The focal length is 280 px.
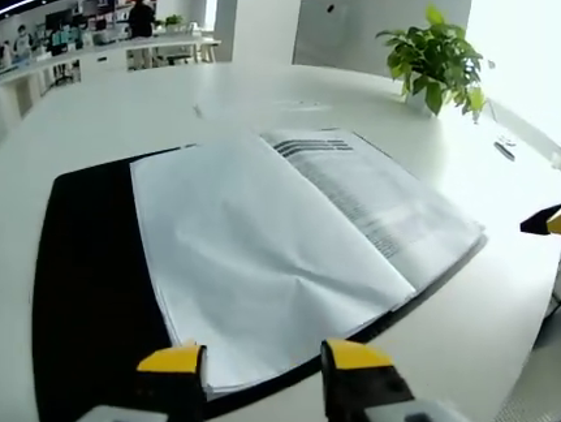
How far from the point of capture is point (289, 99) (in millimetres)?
608

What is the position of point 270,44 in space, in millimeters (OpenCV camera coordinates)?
(-85, -1791, 2573)

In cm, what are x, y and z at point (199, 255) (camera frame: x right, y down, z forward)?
(-6.6, 3.7, 21.5)

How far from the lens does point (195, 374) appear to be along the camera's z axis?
77 mm

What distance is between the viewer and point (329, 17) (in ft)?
8.835

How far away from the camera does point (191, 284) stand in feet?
0.633

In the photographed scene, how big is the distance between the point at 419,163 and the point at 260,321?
0.405 m

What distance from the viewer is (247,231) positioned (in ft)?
0.797

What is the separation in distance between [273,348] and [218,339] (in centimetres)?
3.7

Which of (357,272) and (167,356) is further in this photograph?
(357,272)

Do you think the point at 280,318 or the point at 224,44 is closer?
the point at 280,318

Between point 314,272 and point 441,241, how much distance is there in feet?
0.516

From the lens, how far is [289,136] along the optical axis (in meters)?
0.399

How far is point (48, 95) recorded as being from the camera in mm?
594

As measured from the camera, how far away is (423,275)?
0.221 metres

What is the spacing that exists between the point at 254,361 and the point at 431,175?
40.6 centimetres

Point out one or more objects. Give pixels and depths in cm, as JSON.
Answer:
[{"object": "blank page", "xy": [253, 246], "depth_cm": 22.9}]
